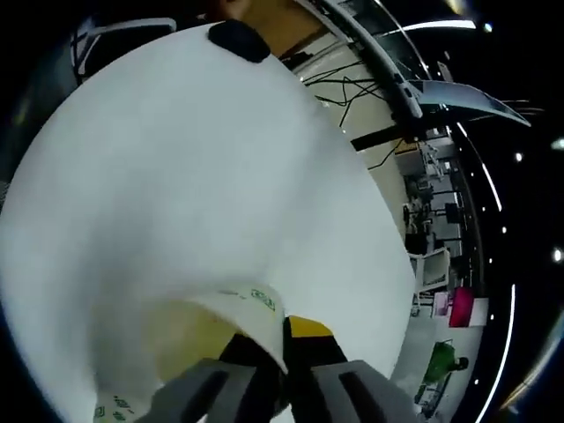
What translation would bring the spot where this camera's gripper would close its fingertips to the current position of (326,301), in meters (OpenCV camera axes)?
(0.048, 0.047, 0.106)

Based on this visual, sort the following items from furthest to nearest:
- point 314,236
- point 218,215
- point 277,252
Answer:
1. point 314,236
2. point 277,252
3. point 218,215

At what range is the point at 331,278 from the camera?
245mm

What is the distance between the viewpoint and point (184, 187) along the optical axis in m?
0.129

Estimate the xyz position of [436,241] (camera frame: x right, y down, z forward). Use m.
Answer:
(3.712, 0.340, 3.328)

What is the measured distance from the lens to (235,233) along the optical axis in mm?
157

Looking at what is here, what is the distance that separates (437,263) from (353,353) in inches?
68.18

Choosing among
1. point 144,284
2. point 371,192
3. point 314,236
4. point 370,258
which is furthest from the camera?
point 371,192

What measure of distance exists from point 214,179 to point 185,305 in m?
0.106

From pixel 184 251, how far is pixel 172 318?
0.055m

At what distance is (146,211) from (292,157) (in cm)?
16.8

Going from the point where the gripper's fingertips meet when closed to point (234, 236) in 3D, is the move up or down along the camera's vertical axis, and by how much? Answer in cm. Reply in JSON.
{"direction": "up", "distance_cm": 4.7}

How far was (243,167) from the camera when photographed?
0.166m

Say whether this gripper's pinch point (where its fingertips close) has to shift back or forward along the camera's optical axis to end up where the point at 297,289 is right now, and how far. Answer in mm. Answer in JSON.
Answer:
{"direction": "forward", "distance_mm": 72}

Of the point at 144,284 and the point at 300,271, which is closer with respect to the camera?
the point at 144,284

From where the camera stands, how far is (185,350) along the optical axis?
0.112m

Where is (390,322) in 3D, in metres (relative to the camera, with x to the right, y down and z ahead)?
(0.347, 0.309, 0.463)

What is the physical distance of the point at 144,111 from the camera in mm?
101

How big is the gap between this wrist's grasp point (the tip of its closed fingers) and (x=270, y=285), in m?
0.054

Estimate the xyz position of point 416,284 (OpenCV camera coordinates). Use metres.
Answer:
(1.312, 0.563, 1.413)

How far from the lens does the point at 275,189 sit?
0.190 meters

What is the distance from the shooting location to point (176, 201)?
0.408 ft

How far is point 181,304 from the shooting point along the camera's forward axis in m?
0.118

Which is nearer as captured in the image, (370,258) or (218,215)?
(218,215)

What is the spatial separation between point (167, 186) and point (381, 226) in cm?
42.8

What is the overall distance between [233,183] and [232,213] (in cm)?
2.7
